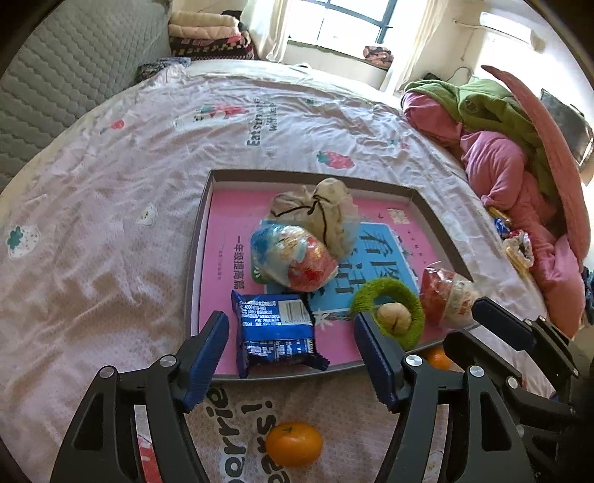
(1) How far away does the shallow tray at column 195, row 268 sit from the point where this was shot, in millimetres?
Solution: ~181 mm
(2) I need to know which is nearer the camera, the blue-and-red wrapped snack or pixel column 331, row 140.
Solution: The blue-and-red wrapped snack
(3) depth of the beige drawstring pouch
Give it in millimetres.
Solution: ~207 mm
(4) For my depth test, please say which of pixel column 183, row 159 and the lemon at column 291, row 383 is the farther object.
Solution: I don't see the lemon anywhere in the frame.
